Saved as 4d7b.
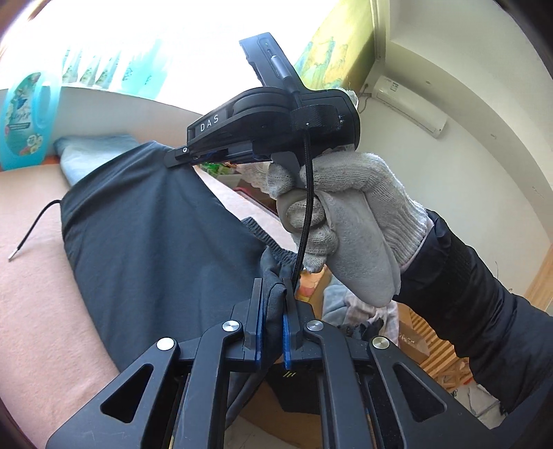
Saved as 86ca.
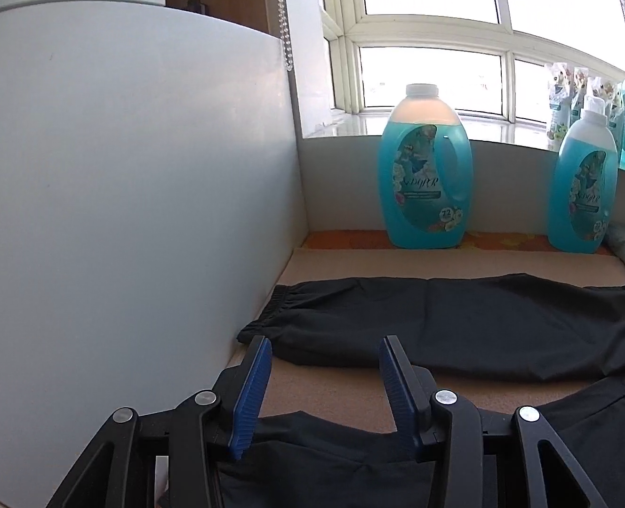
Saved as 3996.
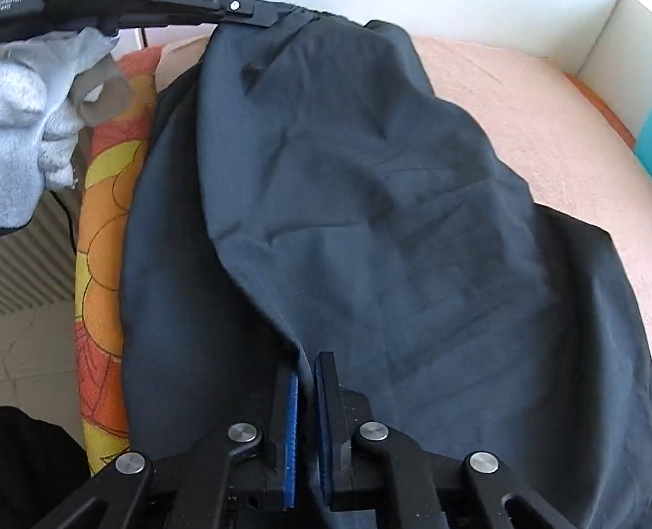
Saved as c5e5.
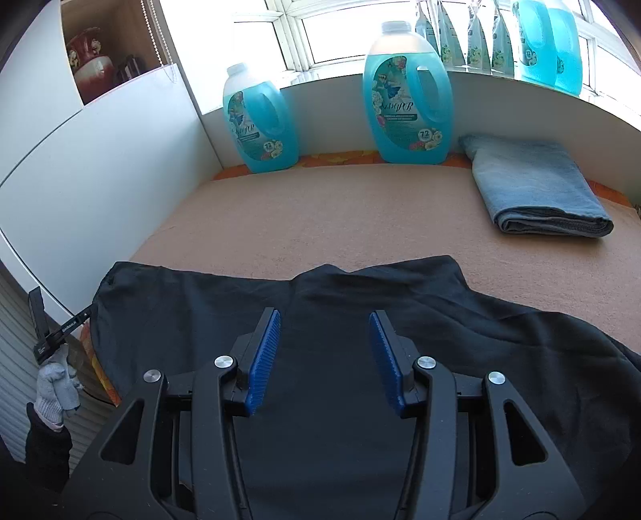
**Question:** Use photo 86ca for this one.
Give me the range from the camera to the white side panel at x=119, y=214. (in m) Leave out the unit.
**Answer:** 0.176

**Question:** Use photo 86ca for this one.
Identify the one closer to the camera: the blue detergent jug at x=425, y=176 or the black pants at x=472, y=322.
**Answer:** black pants

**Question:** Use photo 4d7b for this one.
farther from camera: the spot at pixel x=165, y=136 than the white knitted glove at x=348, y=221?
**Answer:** yes

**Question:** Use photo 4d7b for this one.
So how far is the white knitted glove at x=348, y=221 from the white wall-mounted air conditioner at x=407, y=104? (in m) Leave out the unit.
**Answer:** 2.343

